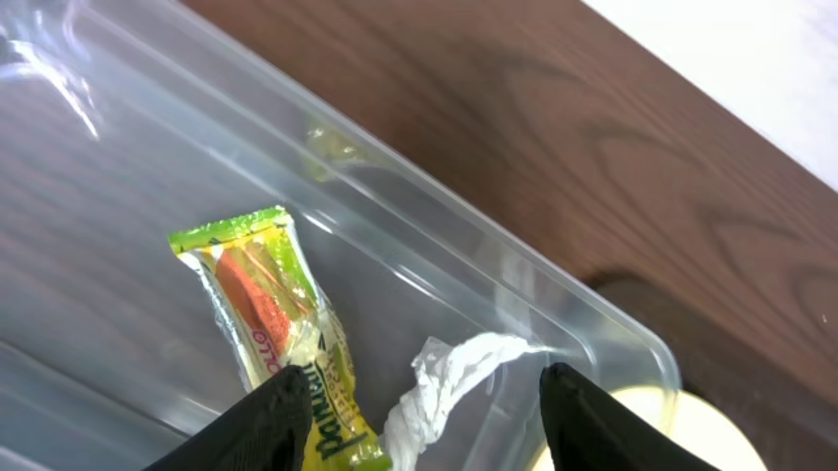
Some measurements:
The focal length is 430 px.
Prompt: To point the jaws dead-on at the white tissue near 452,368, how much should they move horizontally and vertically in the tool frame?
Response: 15 mm to the right, 77 mm down

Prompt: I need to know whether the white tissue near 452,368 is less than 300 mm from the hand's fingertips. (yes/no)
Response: Yes

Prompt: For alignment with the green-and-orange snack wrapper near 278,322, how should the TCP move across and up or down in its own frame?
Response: 63 mm to the left, 45 mm down

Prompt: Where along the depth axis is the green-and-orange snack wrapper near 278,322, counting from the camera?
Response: 188 mm

